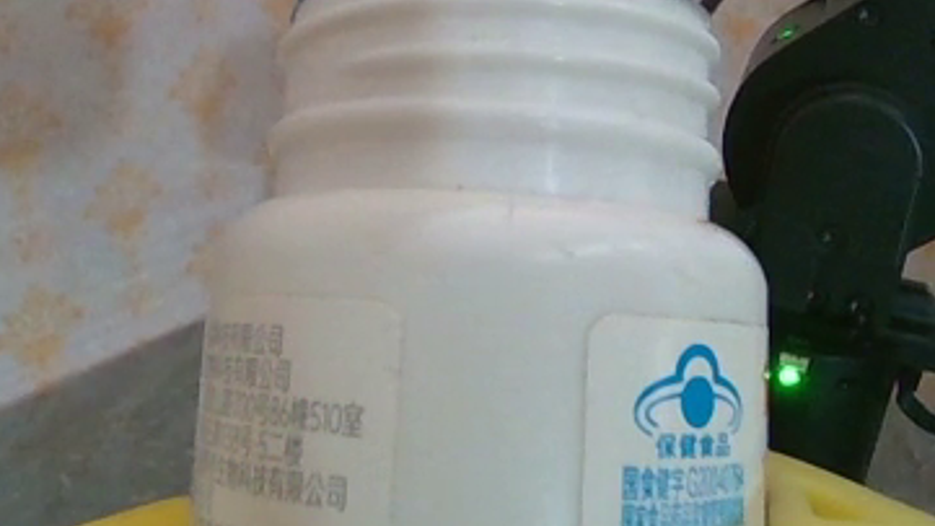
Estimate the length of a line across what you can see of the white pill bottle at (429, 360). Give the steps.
Real span: about 3.9 cm
Edges: (204, 357), (761, 366)
Span in pixels = sqrt((761 - 204)^2 + (366 - 357)^2) = 557 px
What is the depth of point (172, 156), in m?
0.681
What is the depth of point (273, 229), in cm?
6.8
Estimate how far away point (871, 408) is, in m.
0.262
